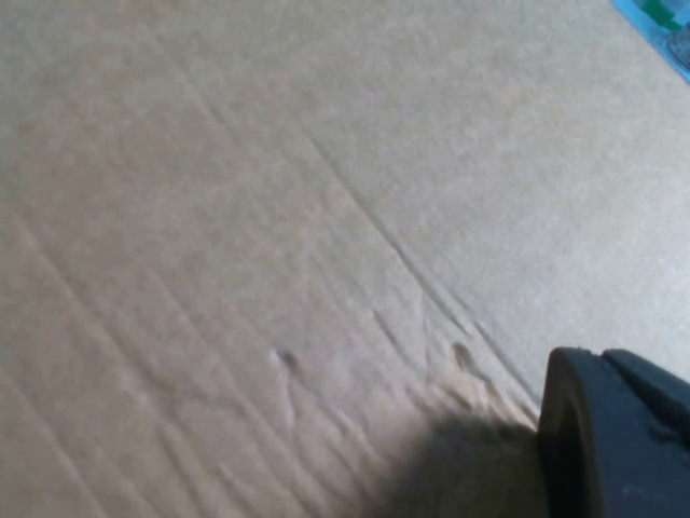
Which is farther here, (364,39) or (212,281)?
(364,39)

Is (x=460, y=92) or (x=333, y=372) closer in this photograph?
(x=333, y=372)

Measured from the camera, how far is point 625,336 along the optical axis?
0.253 m

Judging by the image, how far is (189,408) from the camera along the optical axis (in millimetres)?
167

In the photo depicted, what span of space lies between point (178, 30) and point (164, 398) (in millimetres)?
125

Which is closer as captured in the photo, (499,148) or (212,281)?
(212,281)

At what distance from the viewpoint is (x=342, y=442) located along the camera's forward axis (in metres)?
0.182

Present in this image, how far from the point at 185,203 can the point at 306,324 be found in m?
0.050

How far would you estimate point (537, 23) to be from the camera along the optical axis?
0.323m

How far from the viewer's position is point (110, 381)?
161 millimetres

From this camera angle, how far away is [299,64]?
0.783 feet

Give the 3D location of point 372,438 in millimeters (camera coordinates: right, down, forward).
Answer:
(10, 49, 187)

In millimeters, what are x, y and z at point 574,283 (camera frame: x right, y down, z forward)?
(91, 6, 253)

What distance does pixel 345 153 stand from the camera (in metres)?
0.230

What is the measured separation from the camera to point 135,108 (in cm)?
19.9

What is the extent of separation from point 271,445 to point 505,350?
0.305ft

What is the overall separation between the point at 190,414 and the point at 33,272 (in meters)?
0.053

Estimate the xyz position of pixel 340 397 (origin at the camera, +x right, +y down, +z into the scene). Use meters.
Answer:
(0.001, 0.037, 0.188)

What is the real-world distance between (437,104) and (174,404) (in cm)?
16.3

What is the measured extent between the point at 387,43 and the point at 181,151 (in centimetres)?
11.1

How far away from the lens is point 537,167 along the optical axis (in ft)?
0.900
